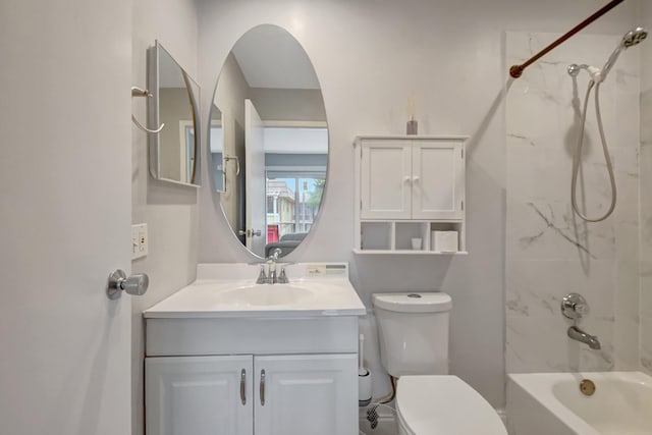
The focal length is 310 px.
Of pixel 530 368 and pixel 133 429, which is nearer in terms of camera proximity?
pixel 133 429

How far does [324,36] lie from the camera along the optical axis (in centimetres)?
163

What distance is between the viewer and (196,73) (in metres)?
1.59

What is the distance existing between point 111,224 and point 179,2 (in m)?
1.23

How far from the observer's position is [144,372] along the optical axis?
44.1 inches

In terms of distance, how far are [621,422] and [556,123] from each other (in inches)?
60.3

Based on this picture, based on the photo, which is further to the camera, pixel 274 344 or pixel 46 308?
pixel 274 344

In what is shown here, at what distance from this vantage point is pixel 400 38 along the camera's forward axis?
65.2 inches

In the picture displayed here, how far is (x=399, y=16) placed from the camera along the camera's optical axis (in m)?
1.66

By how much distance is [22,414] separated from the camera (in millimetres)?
483

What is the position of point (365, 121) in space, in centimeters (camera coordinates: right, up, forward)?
(21, 51, 165)

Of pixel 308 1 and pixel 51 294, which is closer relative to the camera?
pixel 51 294

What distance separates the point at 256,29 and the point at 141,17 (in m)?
0.65

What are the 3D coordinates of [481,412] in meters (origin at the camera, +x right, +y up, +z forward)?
(0.57, -0.72, 1.14)

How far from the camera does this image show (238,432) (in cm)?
113

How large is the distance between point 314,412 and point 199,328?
0.52 m

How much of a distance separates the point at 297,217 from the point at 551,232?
1367 mm

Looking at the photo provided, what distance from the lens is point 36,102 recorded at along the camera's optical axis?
503 mm

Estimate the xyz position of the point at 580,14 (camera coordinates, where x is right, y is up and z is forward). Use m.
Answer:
(1.39, 1.11, 1.70)

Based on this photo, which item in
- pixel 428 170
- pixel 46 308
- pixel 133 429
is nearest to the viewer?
pixel 46 308

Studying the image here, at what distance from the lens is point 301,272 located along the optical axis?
161cm

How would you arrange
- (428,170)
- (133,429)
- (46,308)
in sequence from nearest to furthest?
(46,308) → (133,429) → (428,170)

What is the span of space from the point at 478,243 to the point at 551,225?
1.32 feet
